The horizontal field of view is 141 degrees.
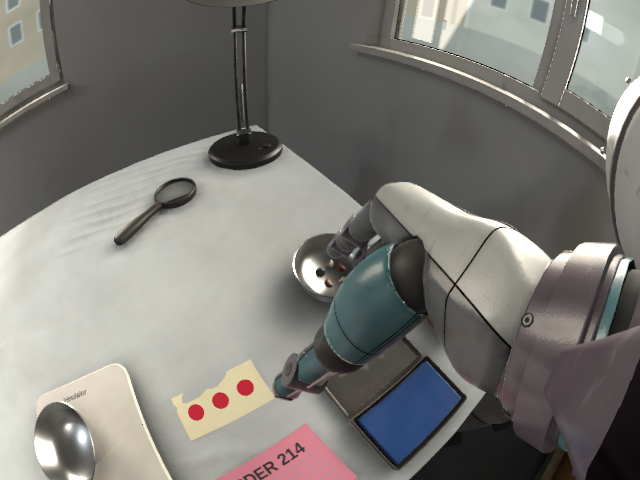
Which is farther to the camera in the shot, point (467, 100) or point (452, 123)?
point (452, 123)

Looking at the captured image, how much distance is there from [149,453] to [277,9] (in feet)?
6.065

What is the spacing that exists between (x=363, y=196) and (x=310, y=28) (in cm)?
92.5

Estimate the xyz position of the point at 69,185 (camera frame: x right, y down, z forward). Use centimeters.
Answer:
(-157.4, -34.3, 107.0)

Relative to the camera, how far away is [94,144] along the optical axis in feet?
3.489

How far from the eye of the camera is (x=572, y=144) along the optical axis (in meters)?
0.390

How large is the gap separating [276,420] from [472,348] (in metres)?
0.220

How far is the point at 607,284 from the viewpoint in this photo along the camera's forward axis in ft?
0.106

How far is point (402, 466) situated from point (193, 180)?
546 mm

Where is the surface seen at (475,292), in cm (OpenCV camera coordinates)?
(4.5, 1.5, 6.5)

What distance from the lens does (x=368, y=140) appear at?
1.076 m

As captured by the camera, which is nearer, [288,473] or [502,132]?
[288,473]

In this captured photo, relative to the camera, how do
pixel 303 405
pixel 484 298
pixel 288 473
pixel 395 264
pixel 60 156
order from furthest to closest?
pixel 60 156 → pixel 303 405 → pixel 288 473 → pixel 395 264 → pixel 484 298

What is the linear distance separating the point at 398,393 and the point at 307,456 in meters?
0.108

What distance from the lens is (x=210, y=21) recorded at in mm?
1036

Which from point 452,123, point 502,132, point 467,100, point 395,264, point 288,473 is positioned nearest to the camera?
point 395,264

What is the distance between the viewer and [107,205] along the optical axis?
40.0 centimetres

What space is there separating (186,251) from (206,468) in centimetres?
28.1

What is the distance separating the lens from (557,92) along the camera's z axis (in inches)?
16.72

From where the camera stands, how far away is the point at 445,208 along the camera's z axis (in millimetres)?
96

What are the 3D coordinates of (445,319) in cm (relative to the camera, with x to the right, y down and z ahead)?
(4.0, 2.5, 7.4)

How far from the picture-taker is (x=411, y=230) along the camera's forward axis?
0.102m
